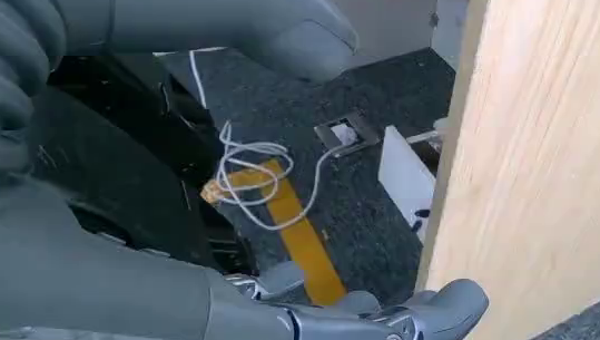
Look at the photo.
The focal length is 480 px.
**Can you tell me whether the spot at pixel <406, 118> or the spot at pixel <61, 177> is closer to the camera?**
The spot at pixel <61, 177>

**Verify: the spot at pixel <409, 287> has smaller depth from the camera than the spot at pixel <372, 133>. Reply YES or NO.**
YES

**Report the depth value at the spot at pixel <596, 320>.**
0.662 metres

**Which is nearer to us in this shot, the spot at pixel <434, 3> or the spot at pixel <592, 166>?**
The spot at pixel <592, 166>

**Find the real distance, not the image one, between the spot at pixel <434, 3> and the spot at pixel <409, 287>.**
0.675 metres

